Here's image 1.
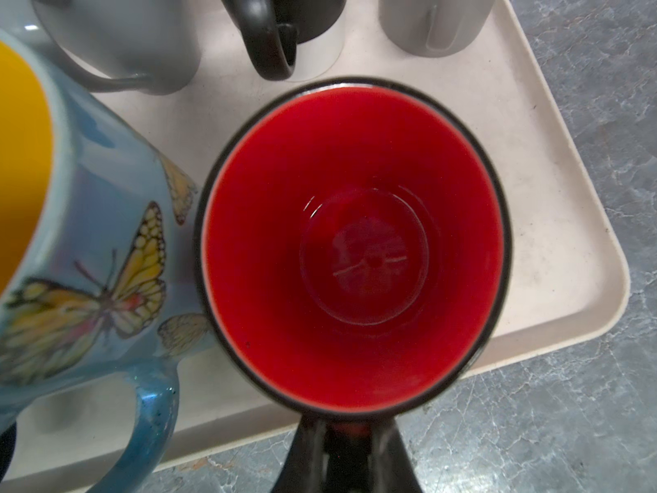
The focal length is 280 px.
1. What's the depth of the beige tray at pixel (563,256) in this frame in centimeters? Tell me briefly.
Roughly 14.6 cm.
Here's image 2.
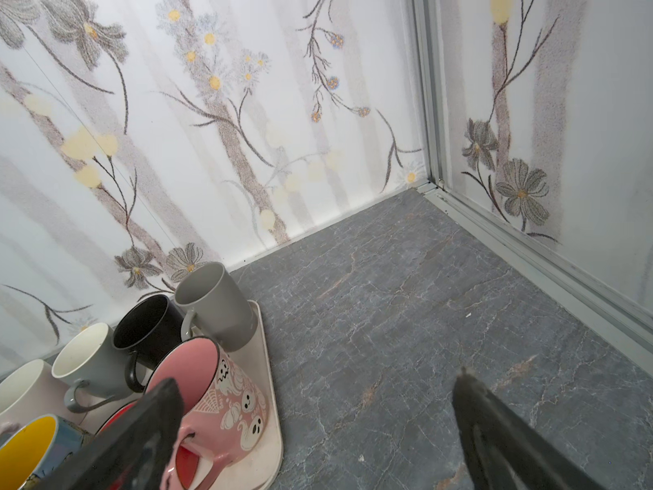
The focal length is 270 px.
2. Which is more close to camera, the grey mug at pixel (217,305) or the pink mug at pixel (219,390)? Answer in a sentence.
It's the pink mug.
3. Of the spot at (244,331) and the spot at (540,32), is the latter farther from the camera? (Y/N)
N.
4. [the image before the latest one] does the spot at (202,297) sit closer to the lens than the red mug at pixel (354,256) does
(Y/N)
Y.
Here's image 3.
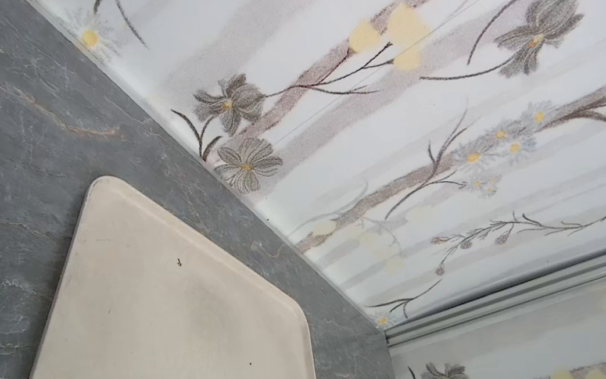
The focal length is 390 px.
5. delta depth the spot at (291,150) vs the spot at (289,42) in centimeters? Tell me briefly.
10.5 cm farther.
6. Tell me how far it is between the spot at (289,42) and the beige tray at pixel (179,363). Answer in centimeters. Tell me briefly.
About 38.0 cm apart.
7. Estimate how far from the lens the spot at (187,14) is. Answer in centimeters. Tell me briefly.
Roughly 46.2 cm from the viewpoint.
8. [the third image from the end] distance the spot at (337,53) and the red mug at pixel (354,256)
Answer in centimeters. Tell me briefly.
12.6 cm or so.
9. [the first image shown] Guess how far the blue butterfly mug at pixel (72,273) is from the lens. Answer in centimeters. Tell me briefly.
About 5.9 cm from the camera.
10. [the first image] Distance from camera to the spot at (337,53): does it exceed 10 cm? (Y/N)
Y.
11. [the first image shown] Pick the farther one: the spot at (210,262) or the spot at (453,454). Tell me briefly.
The spot at (453,454).
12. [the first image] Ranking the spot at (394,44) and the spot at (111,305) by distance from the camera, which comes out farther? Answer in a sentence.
That would be the spot at (394,44).
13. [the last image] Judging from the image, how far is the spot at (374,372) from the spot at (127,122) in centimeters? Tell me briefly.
Around 60.7 cm.
